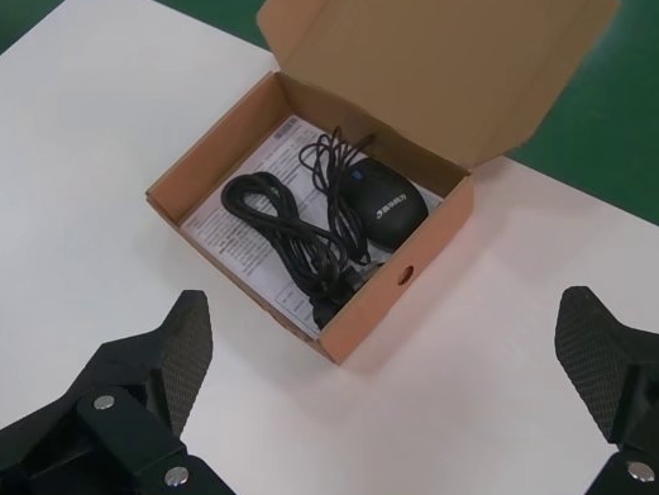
The depth of pixel 261,398 is 17.4 inches.
The distance from the camera to pixel 650,125 exceeds that to pixel 506,222 by 34.5 inches.
Along the camera's viewing axis, pixel 70,408 is 4.0 inches out.
The camera is separated from pixel 380,108 by 18.4 inches.
Pixel 483,3 is at a depth of 17.7 inches.
In camera coordinates, pixel 65,475 has a depth of 3.8 inches.
The distance from pixel 65,475 to pixel 70,408 is 0.5 inches.
